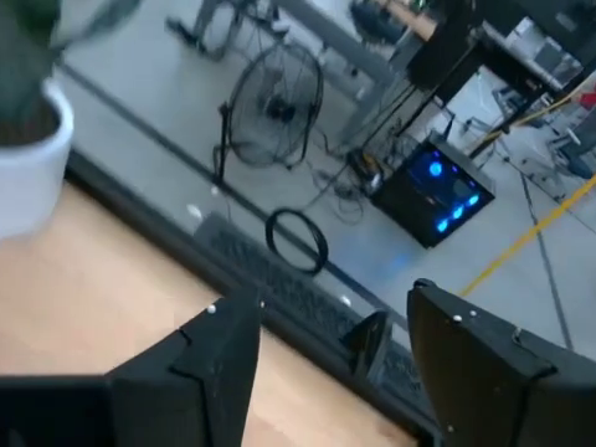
Find the distance between the spot at pixel (194, 119) and the camera. Give it in m. 1.91 meters.
Please tell me the depth of the spot at pixel (225, 199) as seen from the camera. Give it in m. 1.66 meters.
How much distance separates the camera from the spot at pixel (510, 270), in m? 2.71 meters.
Is the spot at pixel (335, 198) more than 0.9 meters from where the picture was taken? Yes or no? Yes.
Depth of the spot at pixel (538, 140) from the viewer, in m? 4.17 meters.
